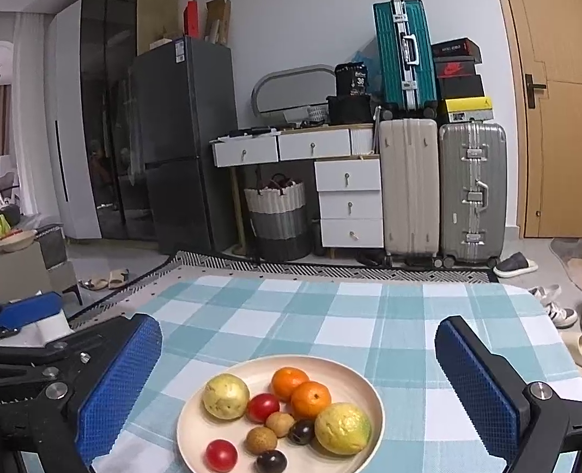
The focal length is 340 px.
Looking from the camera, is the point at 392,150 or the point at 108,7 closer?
the point at 392,150

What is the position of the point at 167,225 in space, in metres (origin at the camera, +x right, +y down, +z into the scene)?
(-0.909, -0.074, 2.353)

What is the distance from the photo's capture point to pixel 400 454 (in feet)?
0.853

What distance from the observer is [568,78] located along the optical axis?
5.013 ft

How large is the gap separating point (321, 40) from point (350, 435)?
2314 mm

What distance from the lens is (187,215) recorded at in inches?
87.70

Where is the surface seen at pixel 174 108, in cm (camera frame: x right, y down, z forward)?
(-77.6, -84.2, 201.4)

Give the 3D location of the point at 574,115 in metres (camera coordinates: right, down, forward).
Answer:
(1.938, -0.812, 1.557)

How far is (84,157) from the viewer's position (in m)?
2.649

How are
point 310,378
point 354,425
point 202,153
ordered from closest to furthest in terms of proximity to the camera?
point 354,425
point 310,378
point 202,153

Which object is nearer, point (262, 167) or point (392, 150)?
point (392, 150)

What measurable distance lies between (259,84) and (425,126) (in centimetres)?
124.7

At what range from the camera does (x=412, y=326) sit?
47.0 centimetres

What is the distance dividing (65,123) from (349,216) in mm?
2830

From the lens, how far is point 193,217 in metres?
2.204

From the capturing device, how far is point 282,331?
1.621 feet

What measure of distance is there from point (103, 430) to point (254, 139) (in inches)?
76.72

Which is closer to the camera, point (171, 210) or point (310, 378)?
point (310, 378)

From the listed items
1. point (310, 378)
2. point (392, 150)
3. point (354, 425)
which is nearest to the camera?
point (354, 425)

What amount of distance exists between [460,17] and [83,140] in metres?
3.245

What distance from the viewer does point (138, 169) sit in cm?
251.3

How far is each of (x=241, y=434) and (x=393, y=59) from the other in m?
1.798

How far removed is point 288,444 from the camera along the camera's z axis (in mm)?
290
